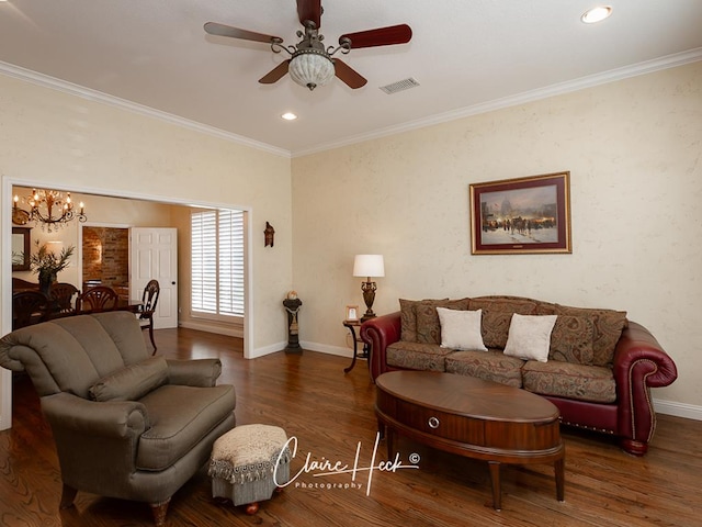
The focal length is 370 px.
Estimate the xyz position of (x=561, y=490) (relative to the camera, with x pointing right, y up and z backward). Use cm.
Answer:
(120, -129, -210)

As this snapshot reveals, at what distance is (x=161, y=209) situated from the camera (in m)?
8.21

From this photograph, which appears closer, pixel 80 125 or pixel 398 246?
pixel 80 125

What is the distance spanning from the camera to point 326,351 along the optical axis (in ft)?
18.1

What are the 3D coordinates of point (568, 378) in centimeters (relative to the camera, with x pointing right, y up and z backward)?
(167, -88, -281)

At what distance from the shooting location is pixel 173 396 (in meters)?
2.36

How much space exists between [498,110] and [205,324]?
6.39 metres

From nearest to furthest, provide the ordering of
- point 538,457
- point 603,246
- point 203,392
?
point 538,457
point 203,392
point 603,246

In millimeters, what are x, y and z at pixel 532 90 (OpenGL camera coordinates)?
(1871, 1780, -3787)

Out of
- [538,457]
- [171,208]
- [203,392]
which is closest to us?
[538,457]

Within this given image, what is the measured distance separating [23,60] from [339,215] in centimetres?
359

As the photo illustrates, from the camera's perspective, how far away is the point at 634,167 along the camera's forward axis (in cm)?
337

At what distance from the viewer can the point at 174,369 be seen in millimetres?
2707

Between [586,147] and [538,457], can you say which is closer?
[538,457]

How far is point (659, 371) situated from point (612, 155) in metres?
2.03

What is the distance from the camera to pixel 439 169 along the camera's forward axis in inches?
176

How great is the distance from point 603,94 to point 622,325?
7.14 feet

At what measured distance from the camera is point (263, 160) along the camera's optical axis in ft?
18.1

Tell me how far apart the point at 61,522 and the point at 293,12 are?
11.0 ft

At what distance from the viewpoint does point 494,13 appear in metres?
2.57

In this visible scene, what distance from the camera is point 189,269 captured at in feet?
25.5

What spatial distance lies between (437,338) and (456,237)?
1237mm

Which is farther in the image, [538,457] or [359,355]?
[359,355]
